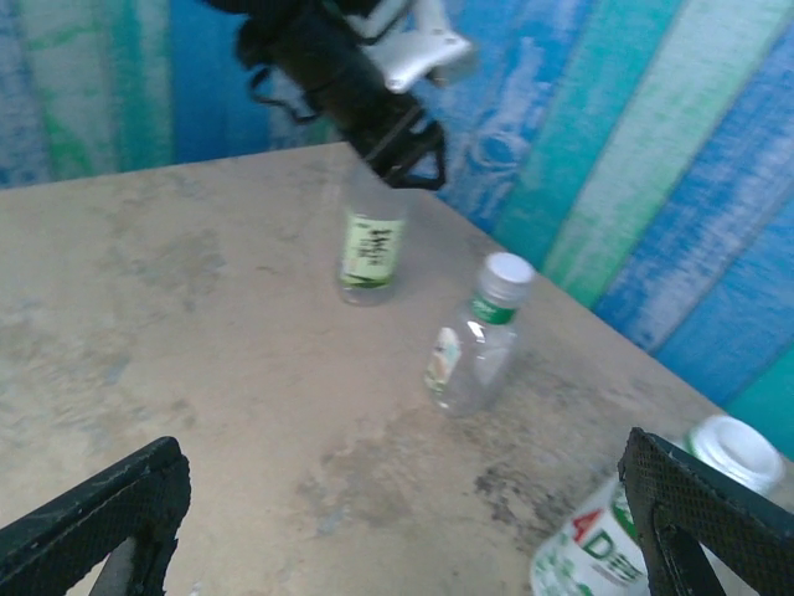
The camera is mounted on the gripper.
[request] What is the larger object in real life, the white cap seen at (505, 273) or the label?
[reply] the label
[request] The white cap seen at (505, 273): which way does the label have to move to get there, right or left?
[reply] right
